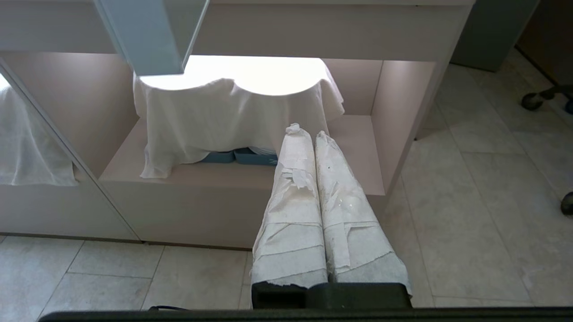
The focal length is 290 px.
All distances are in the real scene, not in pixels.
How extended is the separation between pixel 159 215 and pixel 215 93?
48.6 cm

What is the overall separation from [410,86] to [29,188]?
1.121 meters

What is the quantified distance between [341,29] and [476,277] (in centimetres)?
105.4

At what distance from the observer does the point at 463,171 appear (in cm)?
136.7

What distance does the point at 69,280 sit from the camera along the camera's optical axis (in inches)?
41.39

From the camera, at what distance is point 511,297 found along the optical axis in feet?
3.319

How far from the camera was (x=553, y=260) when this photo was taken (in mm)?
1102

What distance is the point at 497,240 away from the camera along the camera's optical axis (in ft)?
3.774

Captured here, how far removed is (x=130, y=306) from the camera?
981mm

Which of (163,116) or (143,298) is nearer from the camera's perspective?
(163,116)

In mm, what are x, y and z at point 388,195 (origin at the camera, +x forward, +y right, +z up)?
(786, 272, -90)

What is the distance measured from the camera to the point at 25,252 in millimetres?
1119

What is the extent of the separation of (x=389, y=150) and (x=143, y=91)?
0.666 m

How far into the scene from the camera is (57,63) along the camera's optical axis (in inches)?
26.80

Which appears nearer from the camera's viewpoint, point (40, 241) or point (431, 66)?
point (431, 66)

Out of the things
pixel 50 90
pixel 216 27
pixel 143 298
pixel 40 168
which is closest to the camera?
pixel 216 27

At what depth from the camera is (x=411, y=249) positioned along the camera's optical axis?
3.666 feet

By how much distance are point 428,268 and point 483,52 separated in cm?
164.8

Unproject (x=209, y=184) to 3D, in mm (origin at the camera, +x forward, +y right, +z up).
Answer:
(825, -221, -63)

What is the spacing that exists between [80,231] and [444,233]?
4.645 feet

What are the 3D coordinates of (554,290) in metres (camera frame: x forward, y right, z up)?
(1.029, 0.952, -0.460)

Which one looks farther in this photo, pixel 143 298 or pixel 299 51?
pixel 143 298

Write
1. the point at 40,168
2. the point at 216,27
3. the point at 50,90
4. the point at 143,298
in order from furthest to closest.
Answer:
the point at 143,298 → the point at 40,168 → the point at 50,90 → the point at 216,27
